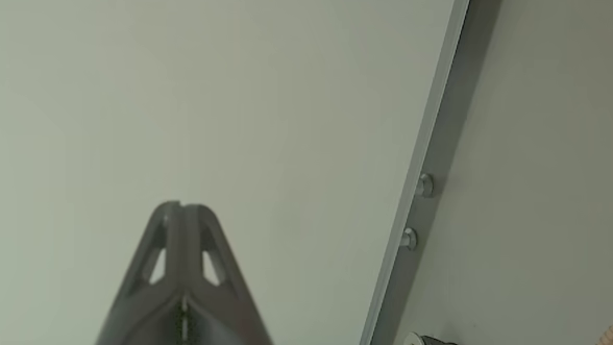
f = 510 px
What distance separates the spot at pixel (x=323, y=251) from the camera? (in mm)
831 millimetres
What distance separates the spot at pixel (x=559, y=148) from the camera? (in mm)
663 millimetres
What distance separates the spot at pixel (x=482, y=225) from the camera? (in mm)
787 millimetres
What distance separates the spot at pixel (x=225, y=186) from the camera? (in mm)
724 millimetres
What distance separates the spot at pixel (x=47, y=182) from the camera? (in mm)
631 millimetres
